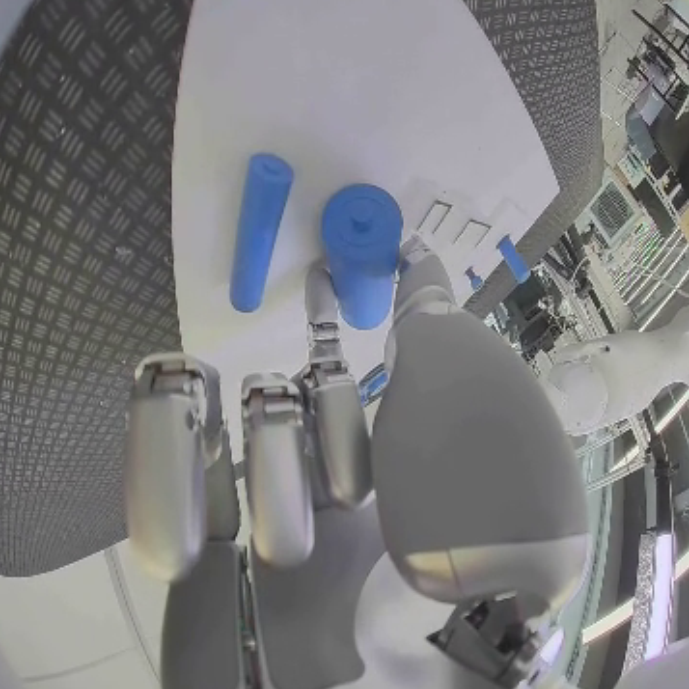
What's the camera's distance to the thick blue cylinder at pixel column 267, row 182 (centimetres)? About 6.5 centimetres
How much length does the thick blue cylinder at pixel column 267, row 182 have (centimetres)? About 4.9 centimetres
